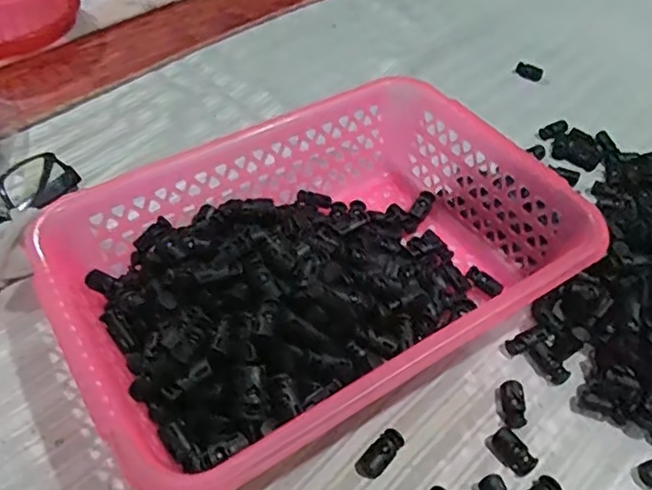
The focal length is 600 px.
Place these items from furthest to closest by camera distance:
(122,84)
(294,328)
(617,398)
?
1. (122,84)
2. (617,398)
3. (294,328)

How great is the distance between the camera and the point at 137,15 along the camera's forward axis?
2.388ft

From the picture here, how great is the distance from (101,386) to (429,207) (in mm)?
271

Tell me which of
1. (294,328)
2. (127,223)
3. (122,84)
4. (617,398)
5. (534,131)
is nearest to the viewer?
(294,328)

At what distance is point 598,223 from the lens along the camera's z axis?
35.0cm

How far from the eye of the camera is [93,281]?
1.238 ft

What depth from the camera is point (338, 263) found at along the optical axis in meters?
0.349

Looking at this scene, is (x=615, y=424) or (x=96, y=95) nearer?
(x=615, y=424)

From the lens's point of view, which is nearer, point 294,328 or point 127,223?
point 294,328

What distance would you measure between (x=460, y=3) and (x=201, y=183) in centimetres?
47.7

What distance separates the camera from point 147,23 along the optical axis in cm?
72.2

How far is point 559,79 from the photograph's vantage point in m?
0.595

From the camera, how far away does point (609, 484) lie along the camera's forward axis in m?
0.326

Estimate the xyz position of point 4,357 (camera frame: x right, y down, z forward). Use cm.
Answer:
(-20.3, 7.1, 38.6)

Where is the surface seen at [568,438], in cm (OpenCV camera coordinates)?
(14.2, 11.3, 34.5)

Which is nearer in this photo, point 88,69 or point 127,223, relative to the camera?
point 127,223

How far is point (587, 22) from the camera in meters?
0.673

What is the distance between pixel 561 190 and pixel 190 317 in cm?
23.9

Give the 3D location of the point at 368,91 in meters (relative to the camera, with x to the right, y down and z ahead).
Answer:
(0.032, -0.115, 0.451)

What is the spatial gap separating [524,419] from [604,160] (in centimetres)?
26.5

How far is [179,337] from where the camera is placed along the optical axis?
32.1 centimetres

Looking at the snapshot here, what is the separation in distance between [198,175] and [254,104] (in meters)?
0.196

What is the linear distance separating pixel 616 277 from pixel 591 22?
407 millimetres
